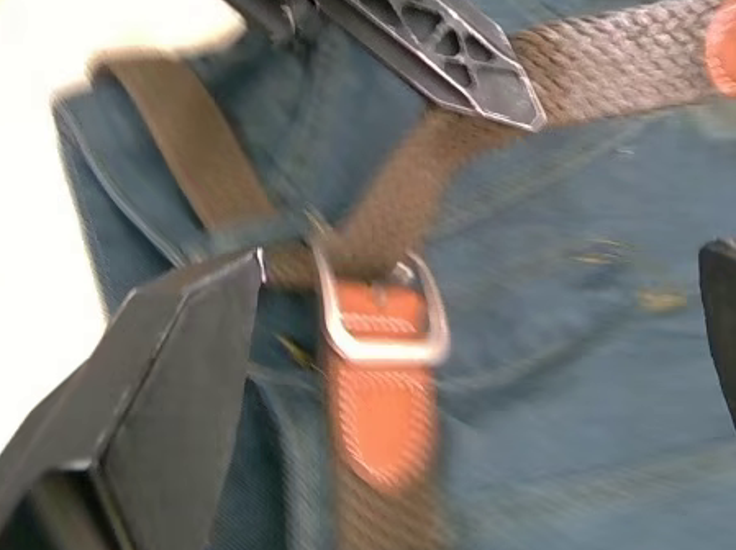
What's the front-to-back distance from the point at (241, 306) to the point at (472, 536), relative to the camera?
Looks like 10.3 cm.

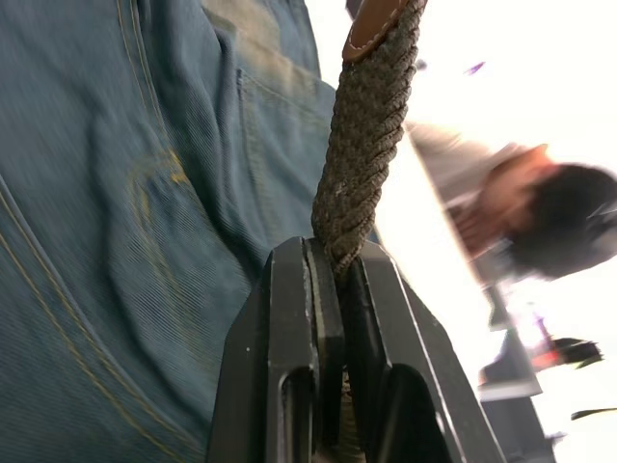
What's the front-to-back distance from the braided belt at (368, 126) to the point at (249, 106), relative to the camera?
Looks like 16.0 cm.

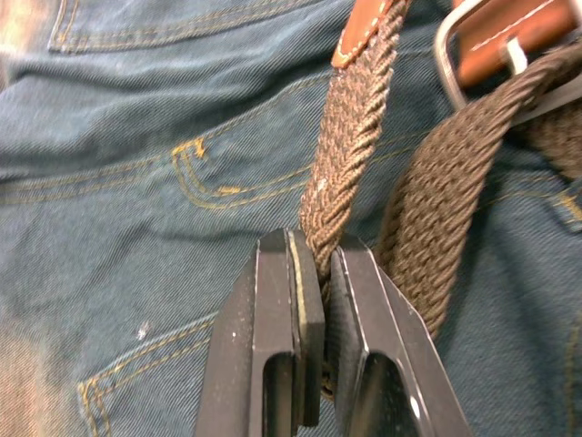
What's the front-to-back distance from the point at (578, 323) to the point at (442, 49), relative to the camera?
Looks like 2.6 cm.

